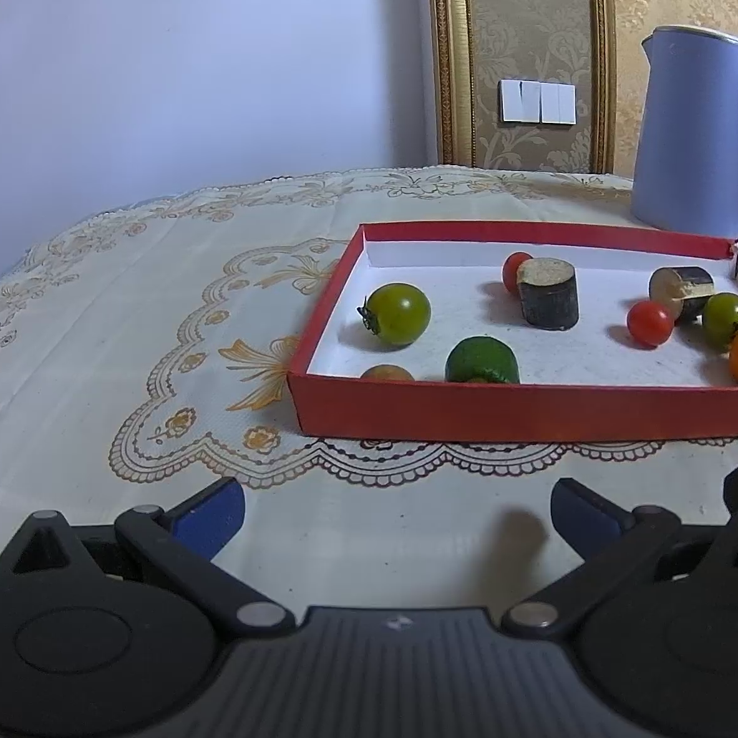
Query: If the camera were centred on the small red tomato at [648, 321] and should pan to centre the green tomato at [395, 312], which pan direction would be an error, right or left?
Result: right
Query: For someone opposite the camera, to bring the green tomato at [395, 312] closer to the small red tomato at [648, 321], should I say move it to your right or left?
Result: left
